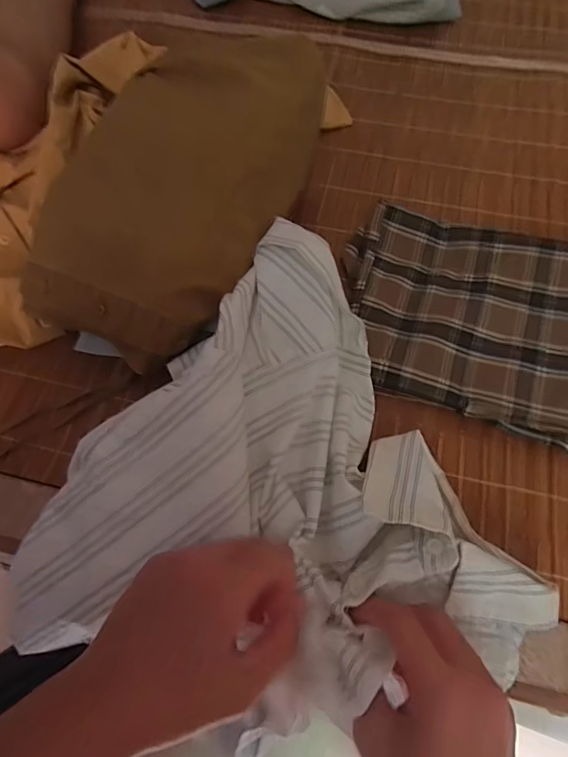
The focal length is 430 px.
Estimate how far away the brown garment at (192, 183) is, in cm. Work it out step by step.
Opposite edges: (289, 35), (78, 331)
Physical span ~ 33.5 cm
Span in the image = sqrt((289 - 78)**2 + (331 - 35)**2) = 364 px
Distance = focal length * physical span / span in the image = 430 * 33.5 / 364 = 39.6 cm
